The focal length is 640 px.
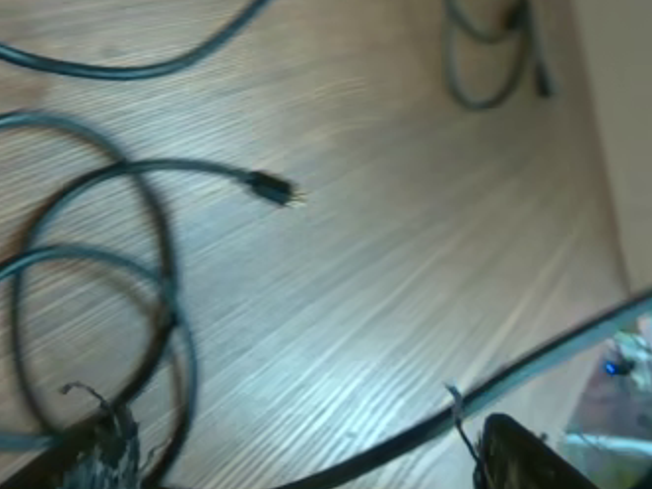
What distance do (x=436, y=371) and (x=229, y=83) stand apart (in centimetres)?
27.9

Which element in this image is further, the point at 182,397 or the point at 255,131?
the point at 255,131

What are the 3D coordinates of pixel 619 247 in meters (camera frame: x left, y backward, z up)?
(-0.403, -0.883, -0.003)

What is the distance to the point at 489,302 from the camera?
0.57 metres

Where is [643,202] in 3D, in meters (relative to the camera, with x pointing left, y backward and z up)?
(-0.424, -0.855, 0.057)

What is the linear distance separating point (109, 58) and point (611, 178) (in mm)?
753

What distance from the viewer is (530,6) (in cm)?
68.2

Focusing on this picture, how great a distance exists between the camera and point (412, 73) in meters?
0.49

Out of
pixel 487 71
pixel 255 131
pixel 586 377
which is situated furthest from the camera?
pixel 586 377

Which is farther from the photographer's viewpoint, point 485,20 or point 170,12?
point 485,20

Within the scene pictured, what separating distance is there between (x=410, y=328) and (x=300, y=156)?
6.48 inches

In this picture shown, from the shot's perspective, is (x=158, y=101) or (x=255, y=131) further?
(x=255, y=131)

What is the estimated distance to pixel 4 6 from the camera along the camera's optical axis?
257 mm

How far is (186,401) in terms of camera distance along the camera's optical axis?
12.64 inches

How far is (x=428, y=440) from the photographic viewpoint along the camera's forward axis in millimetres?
480

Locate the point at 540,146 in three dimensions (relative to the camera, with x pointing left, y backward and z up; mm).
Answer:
(-230, -683, 105)

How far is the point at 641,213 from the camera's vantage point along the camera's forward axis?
0.86 metres

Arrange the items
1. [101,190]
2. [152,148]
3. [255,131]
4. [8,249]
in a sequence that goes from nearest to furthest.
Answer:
[8,249], [101,190], [152,148], [255,131]

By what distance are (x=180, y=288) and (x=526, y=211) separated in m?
0.43

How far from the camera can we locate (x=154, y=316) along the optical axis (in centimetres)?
30.9

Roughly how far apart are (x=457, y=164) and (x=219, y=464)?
321 millimetres

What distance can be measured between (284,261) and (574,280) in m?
0.48

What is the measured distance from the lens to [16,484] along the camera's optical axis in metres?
0.07
